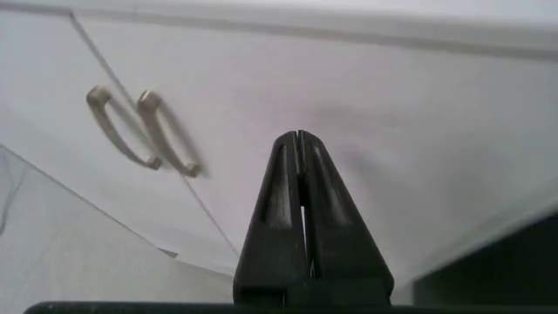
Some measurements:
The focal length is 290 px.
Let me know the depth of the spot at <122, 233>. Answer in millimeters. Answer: 905 mm
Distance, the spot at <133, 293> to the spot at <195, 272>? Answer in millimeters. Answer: 178 mm
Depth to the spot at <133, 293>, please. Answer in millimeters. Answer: 806 mm
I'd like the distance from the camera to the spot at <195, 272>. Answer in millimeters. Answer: 836 mm
